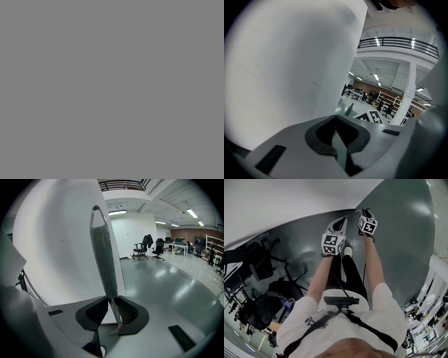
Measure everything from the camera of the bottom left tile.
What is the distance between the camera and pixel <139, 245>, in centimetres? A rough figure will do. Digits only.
258

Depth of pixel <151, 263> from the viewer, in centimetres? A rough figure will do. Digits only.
174

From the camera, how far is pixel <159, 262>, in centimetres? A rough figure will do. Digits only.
164

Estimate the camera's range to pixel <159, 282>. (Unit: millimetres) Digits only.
898

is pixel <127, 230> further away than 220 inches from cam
No

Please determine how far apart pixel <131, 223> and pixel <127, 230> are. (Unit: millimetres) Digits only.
458

